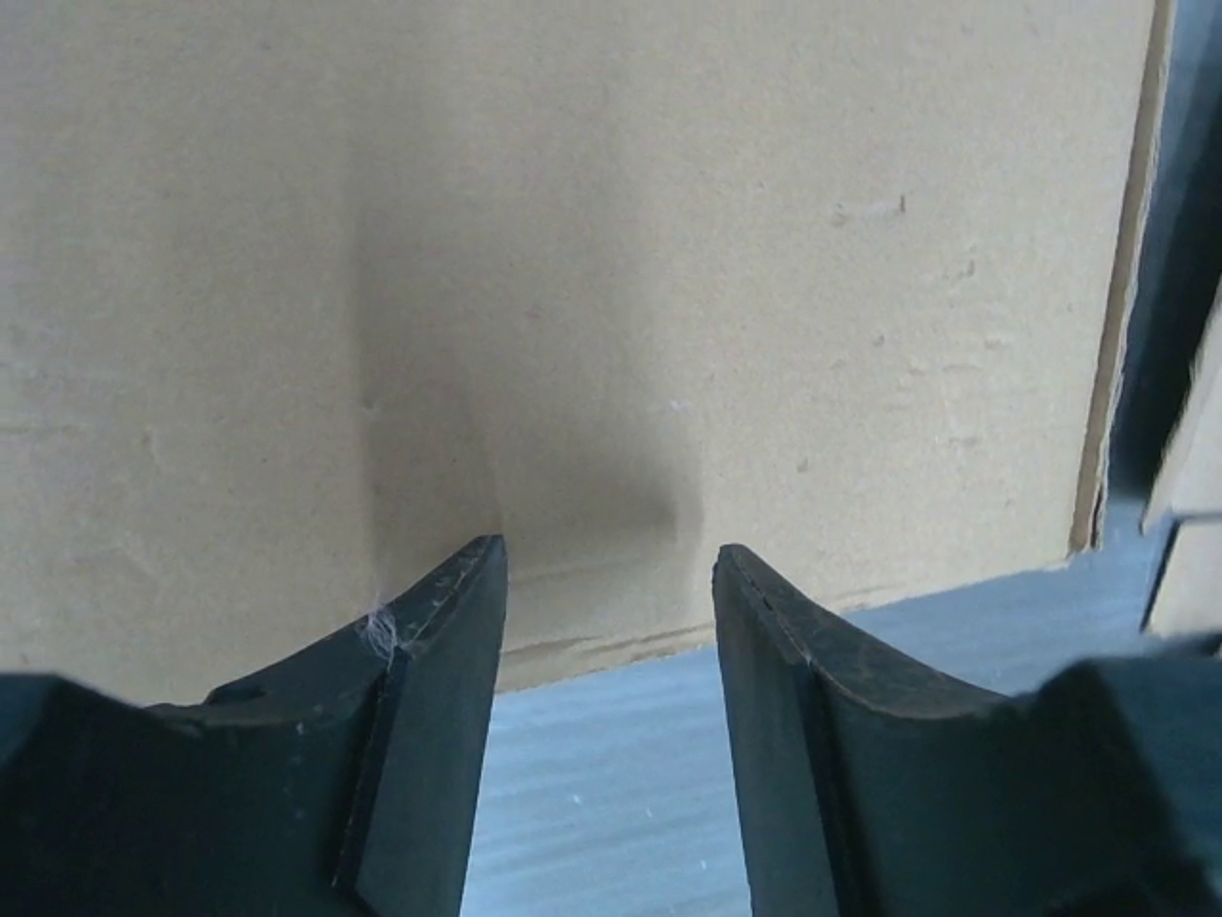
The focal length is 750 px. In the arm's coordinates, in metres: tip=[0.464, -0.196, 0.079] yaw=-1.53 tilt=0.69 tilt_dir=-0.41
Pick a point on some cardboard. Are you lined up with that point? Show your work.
Cardboard: at (1186, 606)
Going straight down, the gripper lands at: (523, 463)
Error right in the picture ≈ 0.298 m
Error up in the picture ≈ -0.091 m
Picture right, in the arm's axes = (cos(yaw), sin(yaw)) = (cos(-1.53), sin(-1.53)) = (0.041, -0.999)
Picture up, in the arm's axes = (-sin(yaw), cos(yaw)) = (0.999, 0.041)
Move = error right × picture right + error up × picture up = 0.298 × (0.041, -0.999) + (-0.091) × (0.999, 0.041) = (-0.079, -0.301) m
Goal = tip + move = (0.464, -0.196) + (-0.079, -0.301) = (0.385, -0.497) m
Length of the move = √((-0.079)² + (-0.301)²) = 0.311 m
Lined up (within 0.02 m)? 0.311 ≥ 0.02, so no
